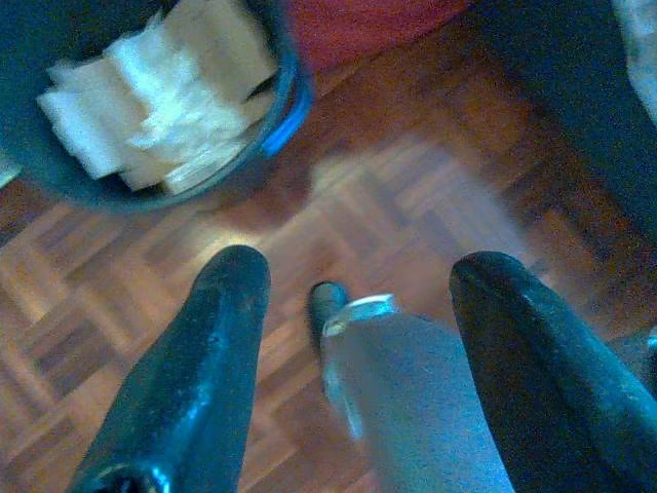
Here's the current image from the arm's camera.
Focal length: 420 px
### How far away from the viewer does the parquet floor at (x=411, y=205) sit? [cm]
65.0 cm.

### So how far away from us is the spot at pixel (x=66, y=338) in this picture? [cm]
59.7 cm.

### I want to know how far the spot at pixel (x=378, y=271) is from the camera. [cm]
64.4 cm.

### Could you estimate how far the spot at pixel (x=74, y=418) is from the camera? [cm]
59.8 cm.

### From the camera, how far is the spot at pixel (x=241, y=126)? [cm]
46.2 cm.

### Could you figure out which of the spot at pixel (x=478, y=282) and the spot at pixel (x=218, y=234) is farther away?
The spot at pixel (x=218, y=234).

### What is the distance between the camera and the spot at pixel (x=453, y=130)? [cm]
65.9 cm.

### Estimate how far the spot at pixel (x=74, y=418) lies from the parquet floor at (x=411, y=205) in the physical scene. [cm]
59.3 cm.

